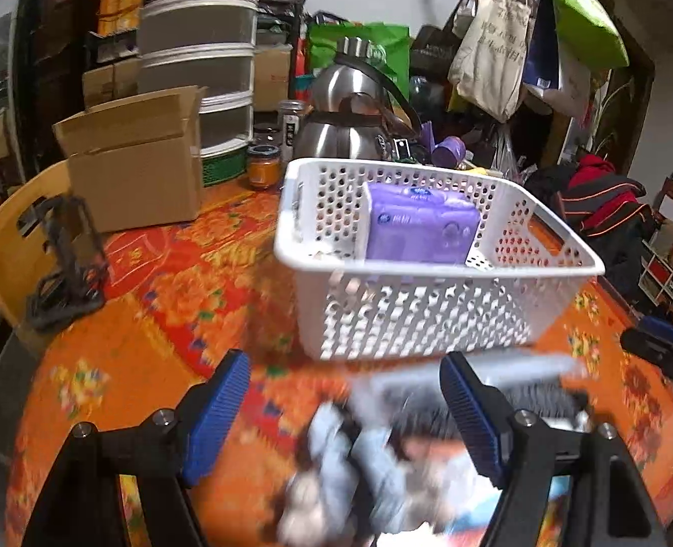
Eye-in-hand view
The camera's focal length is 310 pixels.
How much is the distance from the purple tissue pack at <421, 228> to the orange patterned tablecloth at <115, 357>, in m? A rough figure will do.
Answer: around 0.34 m
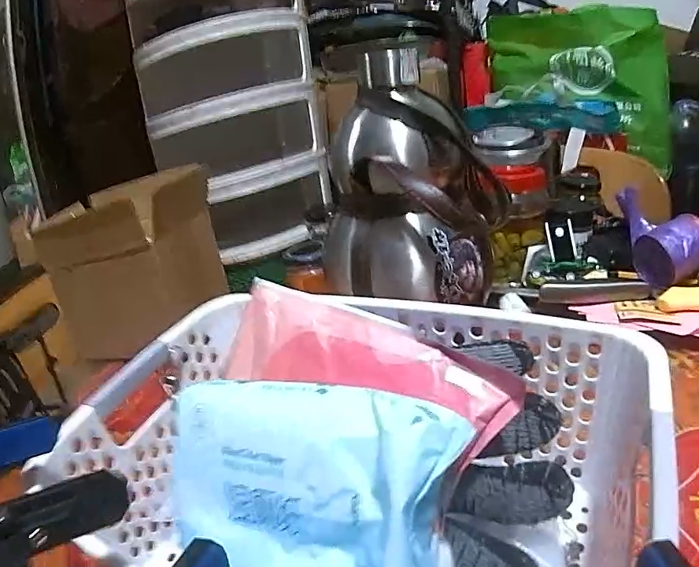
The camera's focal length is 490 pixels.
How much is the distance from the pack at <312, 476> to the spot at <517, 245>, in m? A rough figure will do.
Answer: around 0.41 m
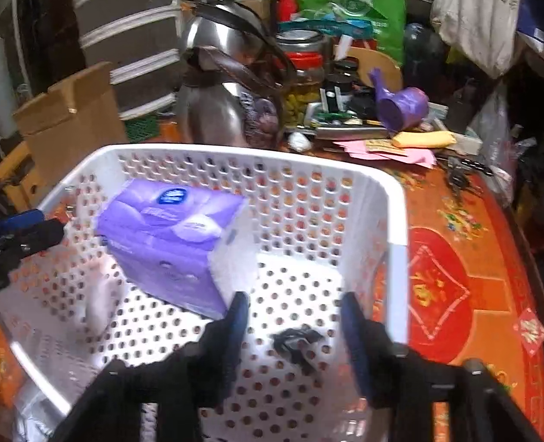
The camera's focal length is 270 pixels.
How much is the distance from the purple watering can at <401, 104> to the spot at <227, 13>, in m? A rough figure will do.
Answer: around 0.31 m
